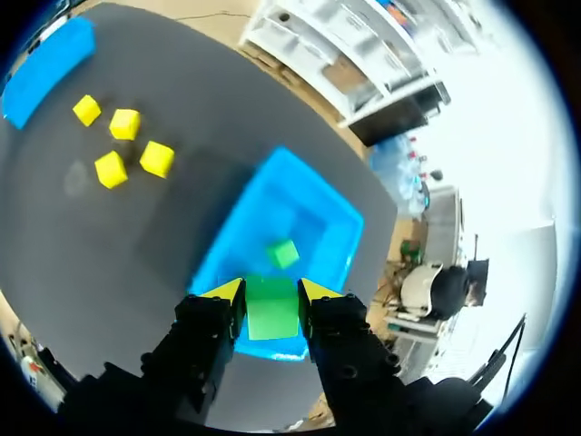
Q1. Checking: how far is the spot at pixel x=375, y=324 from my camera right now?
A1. 50.7 inches.

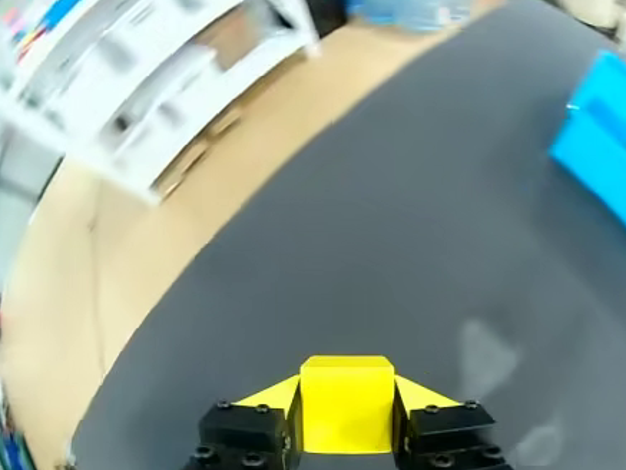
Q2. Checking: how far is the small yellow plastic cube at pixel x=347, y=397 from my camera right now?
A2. 3.7 inches.

